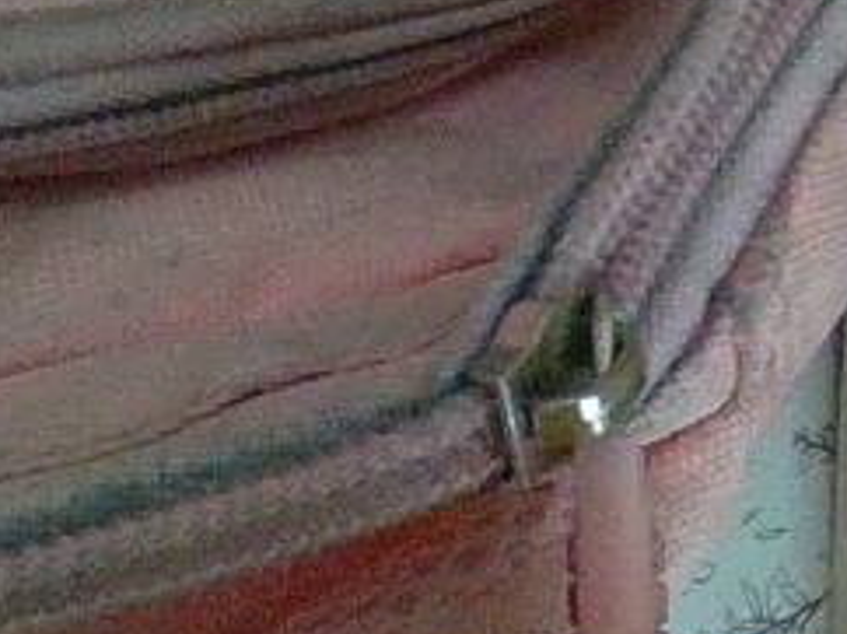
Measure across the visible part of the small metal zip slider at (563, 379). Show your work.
Actual size ≈ 1.2 cm
Edge pixels: (499, 404), (643, 350)
Size in the image = √((643 - 499)² + (404 - 350)²) = 154 px
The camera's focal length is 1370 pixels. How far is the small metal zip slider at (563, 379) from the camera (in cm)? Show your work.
Depth = focal length · actual size / size in the image = 1370 · 1.2 / 154 = 10.7 cm
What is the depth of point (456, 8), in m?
0.175
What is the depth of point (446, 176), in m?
0.171
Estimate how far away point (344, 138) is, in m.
0.169
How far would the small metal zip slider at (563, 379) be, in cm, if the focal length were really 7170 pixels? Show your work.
Depth = focal length · actual size / size in the image = 7170 · 1.2 / 154 = 55.9 cm
